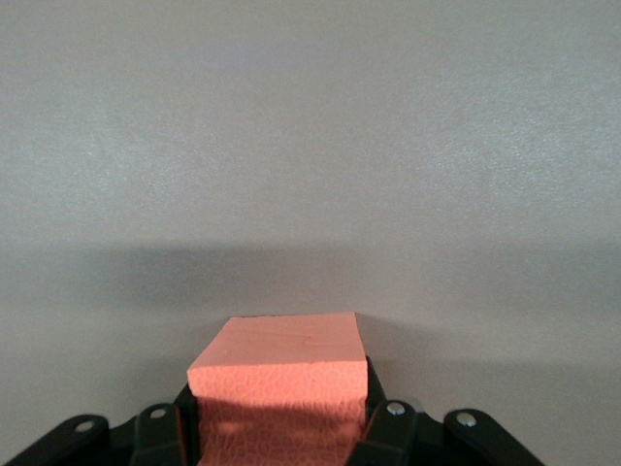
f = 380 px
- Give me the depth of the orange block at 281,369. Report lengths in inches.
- About 4.6 inches.
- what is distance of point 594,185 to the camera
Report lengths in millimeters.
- About 163 millimeters.
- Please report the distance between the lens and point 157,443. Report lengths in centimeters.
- About 9.5 centimeters.
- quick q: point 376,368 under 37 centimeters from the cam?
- Yes.
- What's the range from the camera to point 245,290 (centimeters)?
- About 18.2 centimeters.
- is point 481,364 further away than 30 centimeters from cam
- No.
